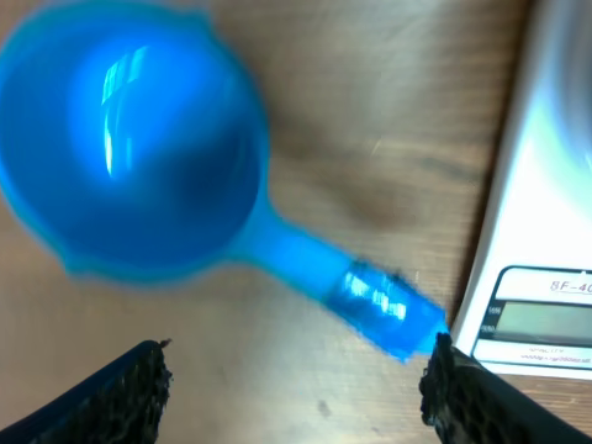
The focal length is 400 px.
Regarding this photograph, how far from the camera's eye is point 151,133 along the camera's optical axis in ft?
0.466

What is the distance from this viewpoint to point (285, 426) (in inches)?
8.78

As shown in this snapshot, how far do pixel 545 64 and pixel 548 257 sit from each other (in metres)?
0.074

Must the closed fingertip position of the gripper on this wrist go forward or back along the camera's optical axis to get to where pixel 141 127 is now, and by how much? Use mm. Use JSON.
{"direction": "forward", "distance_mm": 46}

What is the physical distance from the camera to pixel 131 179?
144mm

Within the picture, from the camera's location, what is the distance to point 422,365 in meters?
0.205

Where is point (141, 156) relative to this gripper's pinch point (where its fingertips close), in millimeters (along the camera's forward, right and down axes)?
(49, -56, -57)

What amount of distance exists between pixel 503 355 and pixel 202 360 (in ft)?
0.485

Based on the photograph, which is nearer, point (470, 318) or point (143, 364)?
point (143, 364)

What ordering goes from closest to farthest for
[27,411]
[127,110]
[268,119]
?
[127,110] → [268,119] → [27,411]

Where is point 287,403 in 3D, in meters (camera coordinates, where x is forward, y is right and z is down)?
(0.218, -0.004, 0.099)

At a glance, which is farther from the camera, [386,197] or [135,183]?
[386,197]

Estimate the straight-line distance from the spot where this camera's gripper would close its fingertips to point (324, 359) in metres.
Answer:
0.118

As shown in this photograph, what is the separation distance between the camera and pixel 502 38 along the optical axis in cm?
15.1

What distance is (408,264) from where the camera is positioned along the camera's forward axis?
0.185m

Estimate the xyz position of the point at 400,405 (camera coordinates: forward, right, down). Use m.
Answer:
(0.215, 0.056, 0.099)

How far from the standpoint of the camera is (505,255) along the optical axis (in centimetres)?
16.0

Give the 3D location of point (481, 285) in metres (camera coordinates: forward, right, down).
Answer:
(0.167, 0.078, 0.027)

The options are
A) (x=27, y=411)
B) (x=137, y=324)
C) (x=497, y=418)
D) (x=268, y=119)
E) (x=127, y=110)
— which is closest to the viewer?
(x=497, y=418)

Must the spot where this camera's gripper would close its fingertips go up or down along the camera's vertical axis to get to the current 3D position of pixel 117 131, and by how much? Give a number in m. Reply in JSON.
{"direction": "up", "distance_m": 0.065}

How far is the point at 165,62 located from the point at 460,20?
109 mm

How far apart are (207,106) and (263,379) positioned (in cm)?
14.4

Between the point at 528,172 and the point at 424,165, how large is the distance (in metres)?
0.039

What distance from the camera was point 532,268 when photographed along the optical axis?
6.32 inches

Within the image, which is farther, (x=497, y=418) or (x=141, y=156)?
(x=141, y=156)

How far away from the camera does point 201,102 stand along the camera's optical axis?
0.139 m

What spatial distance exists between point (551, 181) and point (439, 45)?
0.219 feet
